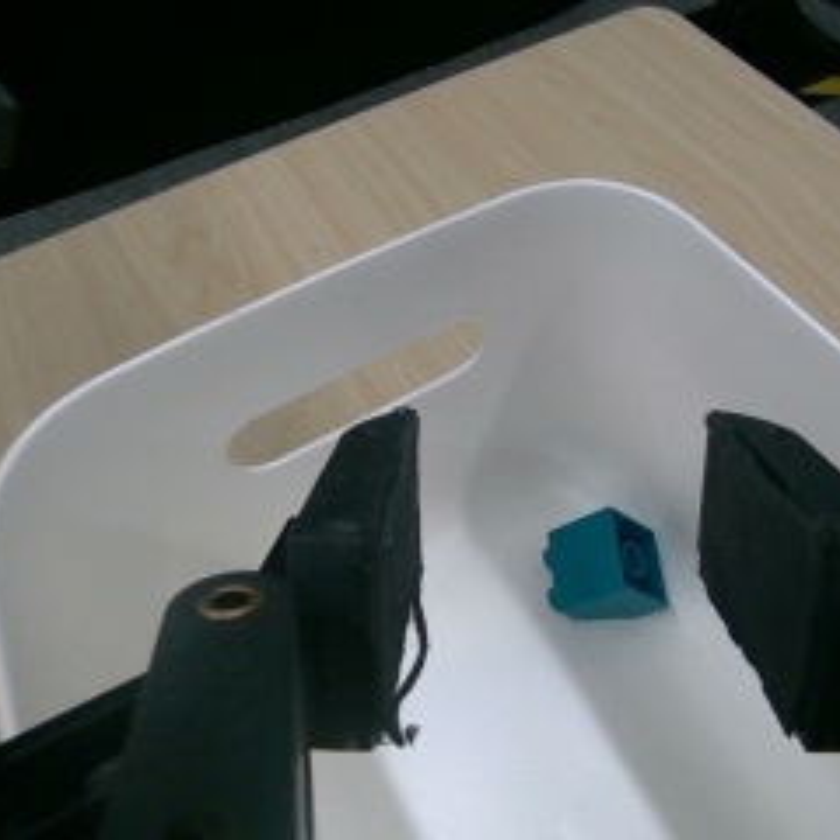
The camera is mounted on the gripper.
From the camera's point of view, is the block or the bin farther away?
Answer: block
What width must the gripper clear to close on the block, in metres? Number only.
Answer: 0.04
